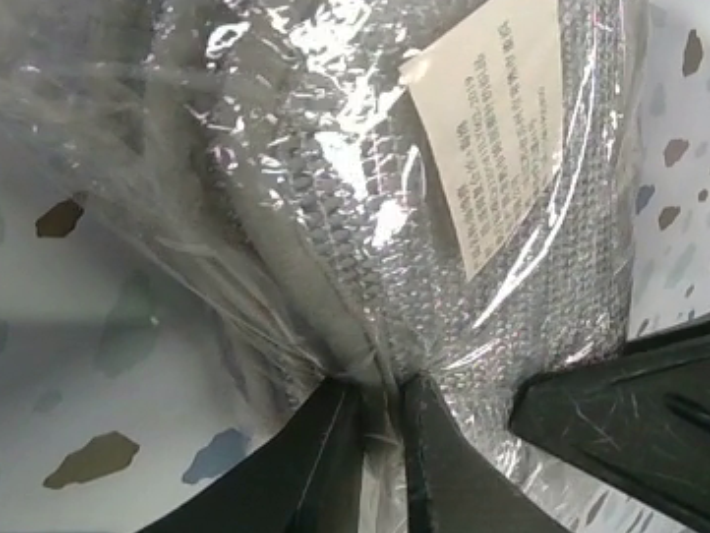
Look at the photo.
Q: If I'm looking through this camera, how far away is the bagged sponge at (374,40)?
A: 12.6 cm.
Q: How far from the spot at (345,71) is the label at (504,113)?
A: 3.6 cm.
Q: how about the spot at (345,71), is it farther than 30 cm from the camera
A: No.
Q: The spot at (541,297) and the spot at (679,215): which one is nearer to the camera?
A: The spot at (541,297).
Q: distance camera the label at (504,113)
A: 14.5 cm.
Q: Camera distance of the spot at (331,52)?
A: 12.4 cm.
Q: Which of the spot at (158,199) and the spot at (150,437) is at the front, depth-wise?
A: The spot at (158,199).
